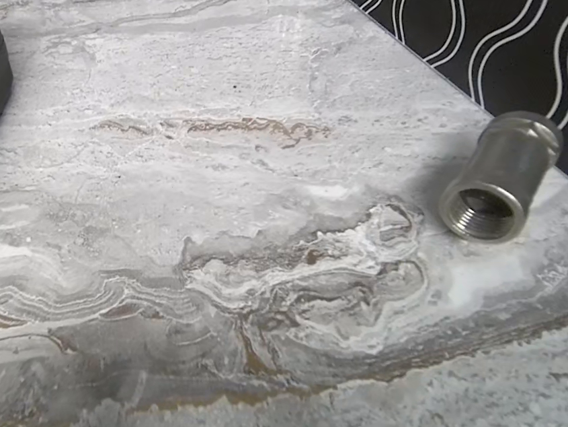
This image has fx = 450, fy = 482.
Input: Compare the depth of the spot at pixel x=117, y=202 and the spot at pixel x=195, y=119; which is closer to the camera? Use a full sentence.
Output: Comparing the spot at pixel x=117, y=202 and the spot at pixel x=195, y=119, the smaller distance from the camera belongs to the spot at pixel x=117, y=202.
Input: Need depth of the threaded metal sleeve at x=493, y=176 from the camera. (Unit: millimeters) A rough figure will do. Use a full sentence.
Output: From where the picture was taken, the threaded metal sleeve at x=493, y=176 is about 196mm away.
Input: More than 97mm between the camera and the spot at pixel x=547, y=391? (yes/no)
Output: yes
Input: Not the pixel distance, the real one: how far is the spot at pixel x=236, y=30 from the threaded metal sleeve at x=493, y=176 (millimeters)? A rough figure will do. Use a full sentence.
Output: The estimated distance from the threaded metal sleeve at x=493, y=176 to the spot at pixel x=236, y=30 is 190mm.
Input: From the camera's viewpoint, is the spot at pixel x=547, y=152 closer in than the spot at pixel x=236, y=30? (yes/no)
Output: yes
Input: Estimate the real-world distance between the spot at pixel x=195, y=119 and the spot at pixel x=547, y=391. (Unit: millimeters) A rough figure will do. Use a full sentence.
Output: The distance of the spot at pixel x=195, y=119 from the spot at pixel x=547, y=391 is about 182mm.
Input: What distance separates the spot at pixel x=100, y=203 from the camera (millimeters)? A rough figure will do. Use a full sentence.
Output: The distance between the lens and the spot at pixel x=100, y=203 is 205mm.
